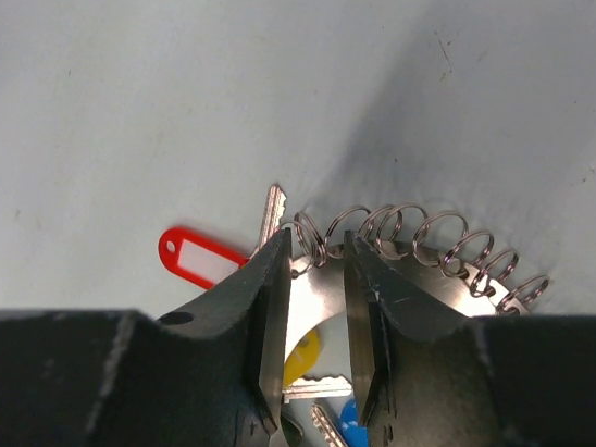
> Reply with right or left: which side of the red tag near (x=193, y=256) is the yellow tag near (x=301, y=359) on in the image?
Right
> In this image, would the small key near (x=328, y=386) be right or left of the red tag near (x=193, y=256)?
Right
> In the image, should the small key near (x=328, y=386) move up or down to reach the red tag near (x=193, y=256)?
Up
